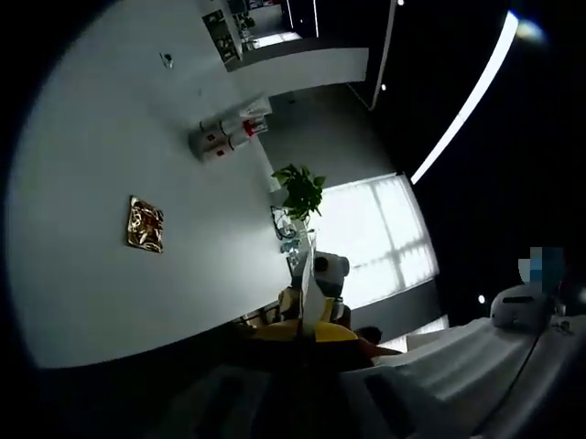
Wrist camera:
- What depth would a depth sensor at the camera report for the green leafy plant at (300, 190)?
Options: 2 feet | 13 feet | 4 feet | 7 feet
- 4 feet
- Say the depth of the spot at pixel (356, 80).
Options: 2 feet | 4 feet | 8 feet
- 8 feet
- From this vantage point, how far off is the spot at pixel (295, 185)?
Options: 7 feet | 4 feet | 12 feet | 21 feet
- 4 feet
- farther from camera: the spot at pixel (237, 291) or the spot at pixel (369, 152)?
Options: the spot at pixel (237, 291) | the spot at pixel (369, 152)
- the spot at pixel (369, 152)
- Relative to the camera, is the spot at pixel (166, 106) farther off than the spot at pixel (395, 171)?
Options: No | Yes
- No
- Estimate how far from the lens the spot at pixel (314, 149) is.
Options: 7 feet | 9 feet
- 9 feet
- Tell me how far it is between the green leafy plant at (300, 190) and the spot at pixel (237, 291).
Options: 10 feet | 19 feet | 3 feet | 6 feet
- 3 feet
